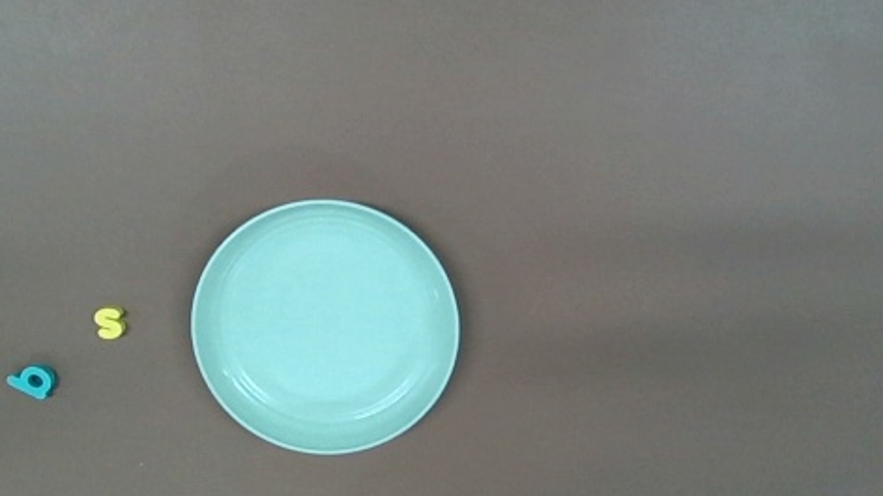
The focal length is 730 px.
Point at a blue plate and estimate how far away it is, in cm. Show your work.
Pixel: (324, 322)
Edges: (231, 233), (418, 420)
Apparent size = √((418 - 231)² + (420 - 233)²) = 264 px
Real size ≈ 19.7 cm
Depth = focal length × real size / apparent size = 730 × 19.7 / 264 = 54.5 cm
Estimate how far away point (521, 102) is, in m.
0.522
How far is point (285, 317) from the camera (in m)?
0.553
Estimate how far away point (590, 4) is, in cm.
50.7
